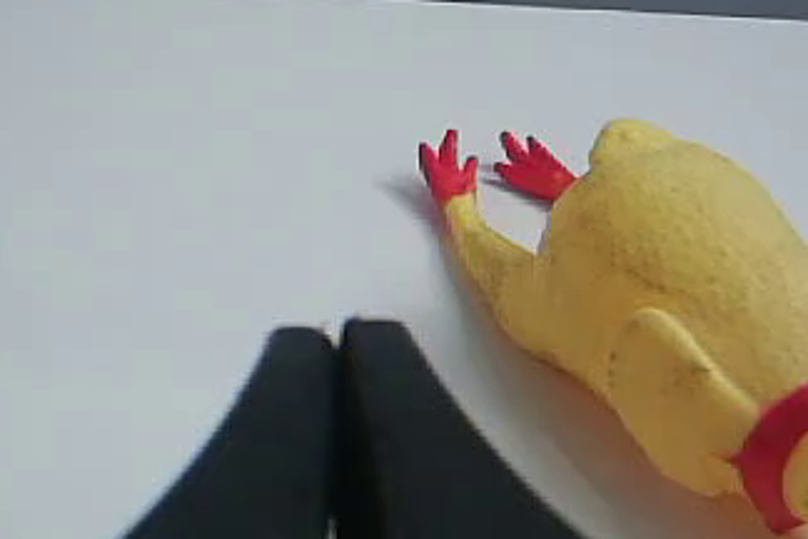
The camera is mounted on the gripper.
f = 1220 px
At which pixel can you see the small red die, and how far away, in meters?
not found

